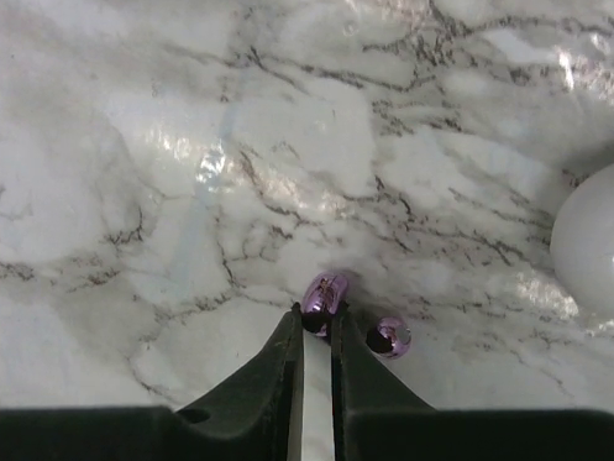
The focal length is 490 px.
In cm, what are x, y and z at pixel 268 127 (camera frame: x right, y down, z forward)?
(-1.0, -2.8, 13.9)

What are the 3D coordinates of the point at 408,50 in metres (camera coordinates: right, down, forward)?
(0.025, -0.045, 0.122)

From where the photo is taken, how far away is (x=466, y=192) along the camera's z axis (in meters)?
0.129

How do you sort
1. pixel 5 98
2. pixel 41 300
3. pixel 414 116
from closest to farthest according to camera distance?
pixel 414 116
pixel 5 98
pixel 41 300

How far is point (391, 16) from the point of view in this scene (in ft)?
0.397

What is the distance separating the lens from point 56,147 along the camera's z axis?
16.0 cm

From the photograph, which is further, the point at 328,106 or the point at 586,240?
the point at 328,106

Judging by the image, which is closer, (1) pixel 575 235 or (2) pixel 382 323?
(1) pixel 575 235

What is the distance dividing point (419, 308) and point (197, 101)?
0.289ft

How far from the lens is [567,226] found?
0.108 m

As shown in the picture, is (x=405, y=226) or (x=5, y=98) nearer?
(x=405, y=226)

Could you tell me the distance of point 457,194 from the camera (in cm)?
12.9

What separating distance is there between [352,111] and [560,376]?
98 millimetres

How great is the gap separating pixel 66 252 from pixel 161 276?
37mm

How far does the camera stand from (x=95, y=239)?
167 mm

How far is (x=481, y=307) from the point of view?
137 mm

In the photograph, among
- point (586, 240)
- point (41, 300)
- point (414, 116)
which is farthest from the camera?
point (41, 300)

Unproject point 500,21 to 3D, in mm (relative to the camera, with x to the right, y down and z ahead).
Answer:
(46, -50, 114)

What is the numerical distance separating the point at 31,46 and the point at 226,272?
0.289 ft

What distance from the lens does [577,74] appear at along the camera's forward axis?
0.371 feet

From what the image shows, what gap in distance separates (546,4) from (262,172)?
83 mm

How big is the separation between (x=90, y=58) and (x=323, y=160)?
7.4 centimetres

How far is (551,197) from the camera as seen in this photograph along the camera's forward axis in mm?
123
